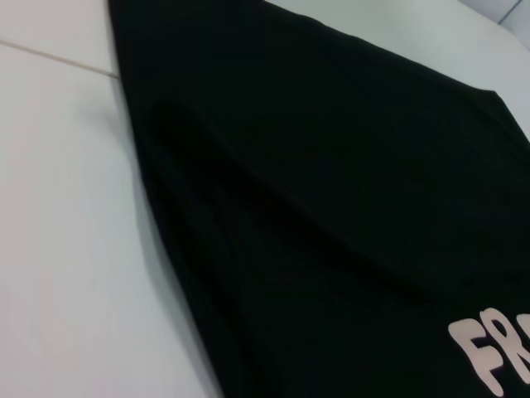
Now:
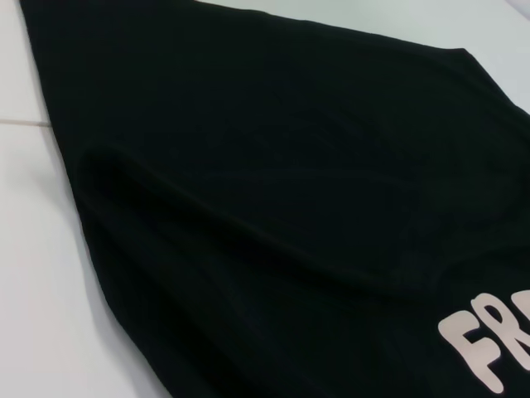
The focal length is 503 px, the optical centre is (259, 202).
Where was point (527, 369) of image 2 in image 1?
[525, 382]
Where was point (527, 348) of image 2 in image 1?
[527, 363]
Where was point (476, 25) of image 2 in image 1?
[507, 76]
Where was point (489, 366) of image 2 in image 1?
[491, 371]
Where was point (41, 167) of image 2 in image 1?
[108, 110]
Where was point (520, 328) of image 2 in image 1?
[522, 346]
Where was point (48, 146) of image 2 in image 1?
[115, 94]
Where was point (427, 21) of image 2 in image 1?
[463, 63]
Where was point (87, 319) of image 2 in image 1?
[136, 250]
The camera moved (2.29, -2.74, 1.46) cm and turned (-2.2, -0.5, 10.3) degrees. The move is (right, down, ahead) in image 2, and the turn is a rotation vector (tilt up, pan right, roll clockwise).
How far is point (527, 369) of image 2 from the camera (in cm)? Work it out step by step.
Match in image 1: (525, 382)
Lens distortion: small
With the camera's turn undone = (525, 382) rotated by (2.2, 0.5, -10.3) degrees = (554, 311)
Parallax in y = 311 - 369 = -58 px
Pixels from centre = 311 - 202 = 109 px
Depth = (focal length × move down - pixels from centre × move ahead) / parallax = (503 × (-2.74) - 109 × 1.46) / (-58) = (-1378.22 - 159.14) / (-58) = -1537.36 / (-58) = 26.5 cm
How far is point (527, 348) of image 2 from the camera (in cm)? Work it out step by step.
Match in image 1: (527, 363)
Lens distortion: small
With the camera's turn undone = (527, 363) rotated by (2.2, 0.5, -10.3) degrees = (553, 292)
Parallax in y = 292 - 348 = -56 px
Pixels from centre = 292 - 202 = 90 px
Depth = (focal length × move down - pixels from centre × move ahead) / parallax = (503 × (-2.74) - 90 × 1.46) / (-56) = (-1378.22 - 131.4) / (-56) = -1509.62 / (-56) = 27.0 cm
